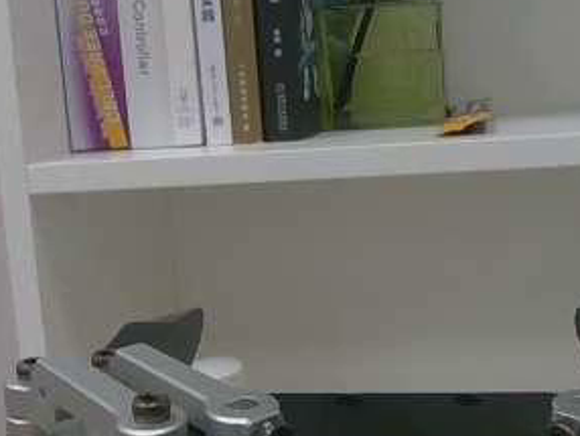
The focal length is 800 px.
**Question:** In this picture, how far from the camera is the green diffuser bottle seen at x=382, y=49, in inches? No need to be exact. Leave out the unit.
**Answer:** 22

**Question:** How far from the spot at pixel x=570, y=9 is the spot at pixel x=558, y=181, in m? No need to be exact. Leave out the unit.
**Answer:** 0.15

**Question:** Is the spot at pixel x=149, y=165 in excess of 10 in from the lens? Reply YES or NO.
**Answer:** YES.

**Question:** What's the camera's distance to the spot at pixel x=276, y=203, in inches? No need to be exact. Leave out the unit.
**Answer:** 28

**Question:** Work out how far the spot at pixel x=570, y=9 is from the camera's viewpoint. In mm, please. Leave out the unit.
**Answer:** 638

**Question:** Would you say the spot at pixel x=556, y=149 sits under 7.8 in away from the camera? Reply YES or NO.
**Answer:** NO.

